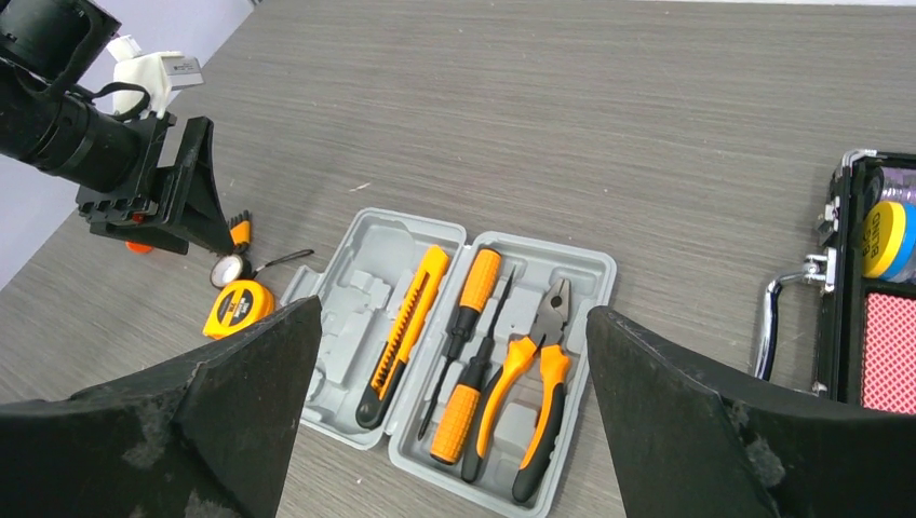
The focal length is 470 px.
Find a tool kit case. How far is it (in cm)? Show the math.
Pixel: (361, 286)
Opposite edges: (400, 467), (464, 229)
Size in the image = sqrt((464 - 400)^2 + (467 - 229)^2) = 246 px
Actual size ≈ 19.8 cm
Depth = focal length * actual size / size in the image = 470 * 19.8 / 246 = 37.8 cm
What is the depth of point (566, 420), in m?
0.31
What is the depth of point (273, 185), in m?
0.55
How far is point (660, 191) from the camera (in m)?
0.41
